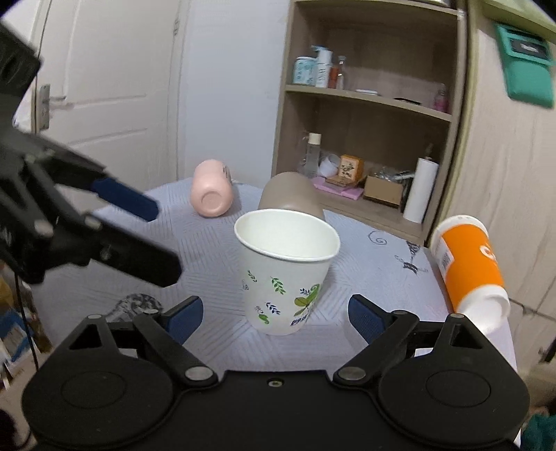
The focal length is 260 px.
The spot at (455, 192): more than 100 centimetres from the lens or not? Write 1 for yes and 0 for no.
0
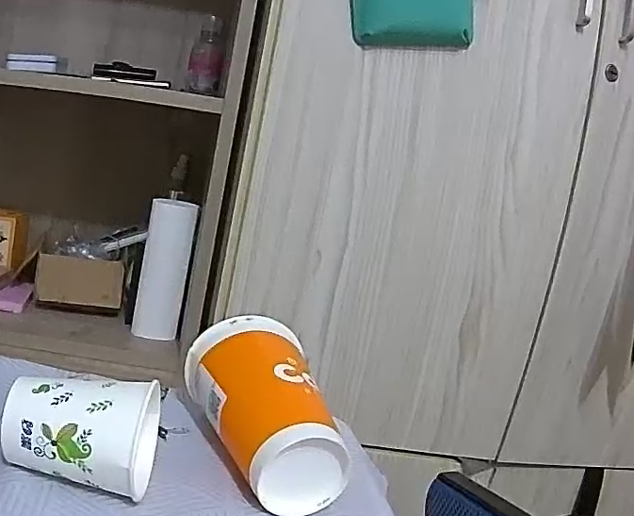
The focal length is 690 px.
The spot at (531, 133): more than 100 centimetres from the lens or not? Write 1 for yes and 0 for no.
0
